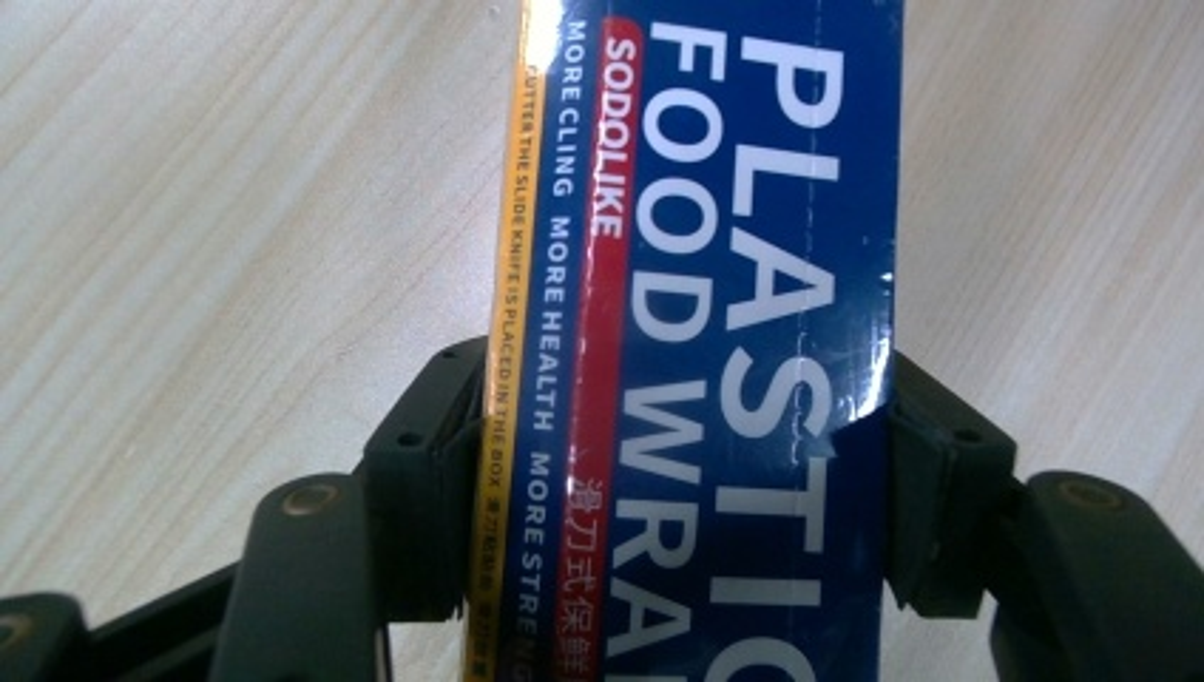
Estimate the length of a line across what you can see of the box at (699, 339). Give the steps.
True size ≈ 4.3 cm
Edge pixels: (493, 332), (890, 347)
Size in pixels = √((890 − 493)² + (347 − 332)²) = 397 px
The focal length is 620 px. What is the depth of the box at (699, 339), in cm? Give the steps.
Depth = focal length × true size ÷ size in pixels = 620 × 4.3 ÷ 397 = 6.7 cm
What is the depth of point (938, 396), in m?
0.077
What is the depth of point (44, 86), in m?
0.128
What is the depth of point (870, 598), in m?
0.067
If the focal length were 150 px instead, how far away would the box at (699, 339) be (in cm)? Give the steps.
Depth = focal length × true size ÷ size in pixels = 150 × 4.3 ÷ 397 = 1.6 cm
